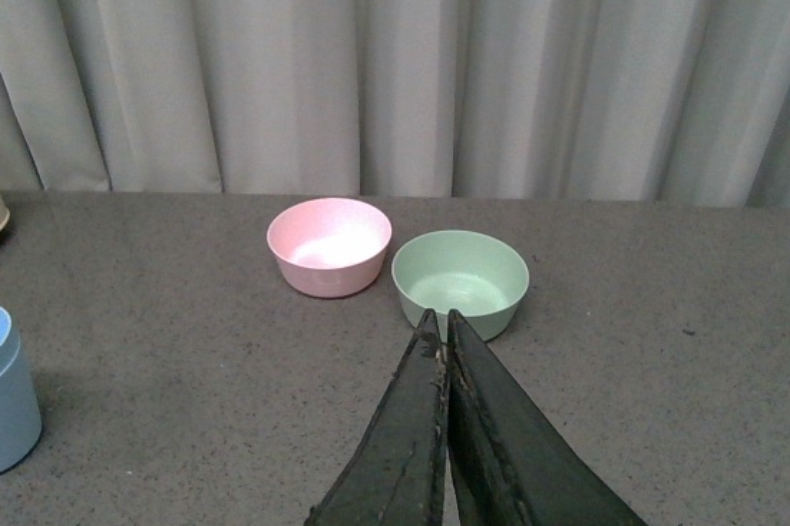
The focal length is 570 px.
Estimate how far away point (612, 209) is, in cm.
68.2
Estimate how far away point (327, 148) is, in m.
0.675
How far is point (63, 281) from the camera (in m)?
0.565
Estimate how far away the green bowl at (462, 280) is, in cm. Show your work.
True size ≈ 11.8 cm
Edges: (395, 285), (529, 285)
Size in the image = 529 − 395 = 134 px
Depth = focal length × true size / size in the image = 570 × 11.8 / 134 = 50.2 cm
